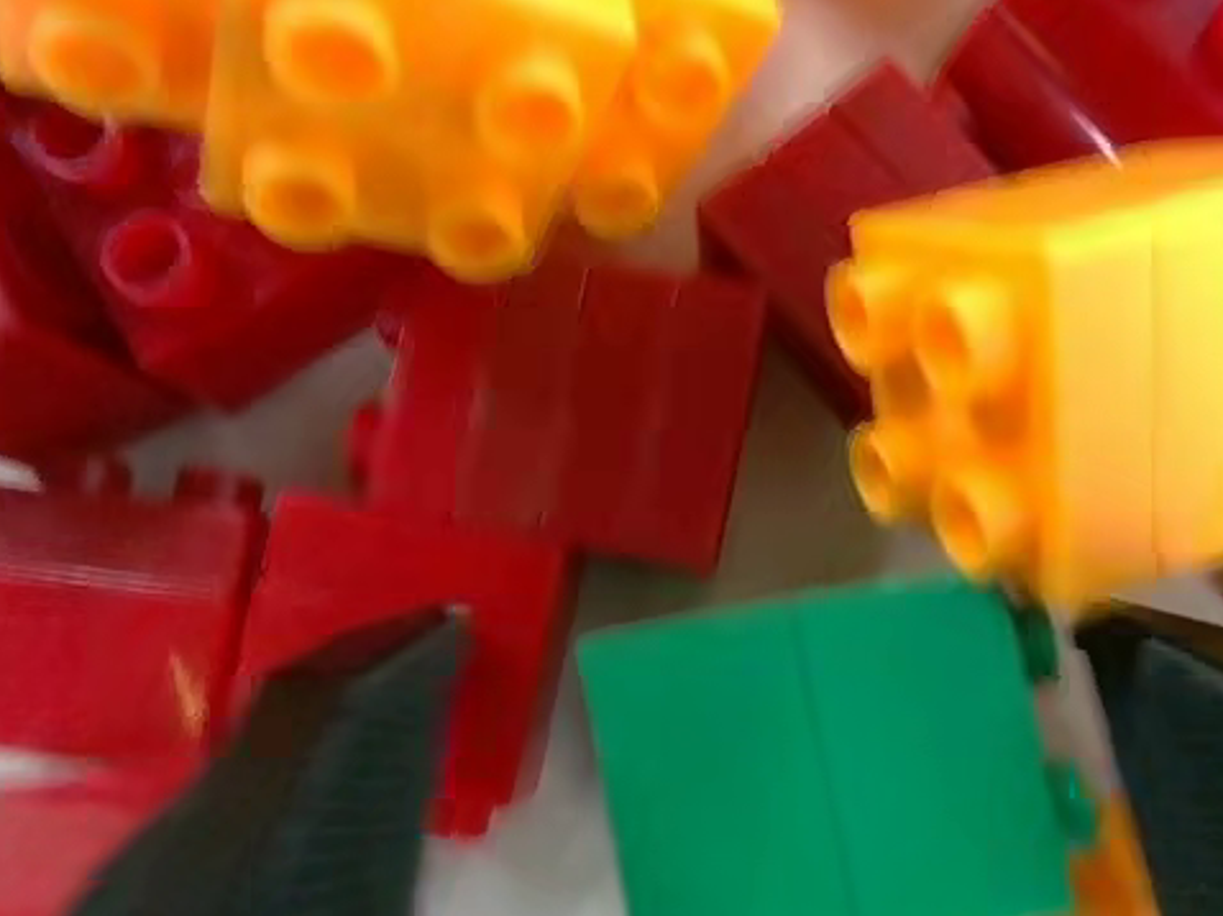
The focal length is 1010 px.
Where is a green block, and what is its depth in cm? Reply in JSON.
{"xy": [825, 768], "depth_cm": 9.2}
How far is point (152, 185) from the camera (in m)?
0.094
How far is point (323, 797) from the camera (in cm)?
6.7
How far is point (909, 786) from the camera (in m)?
0.092
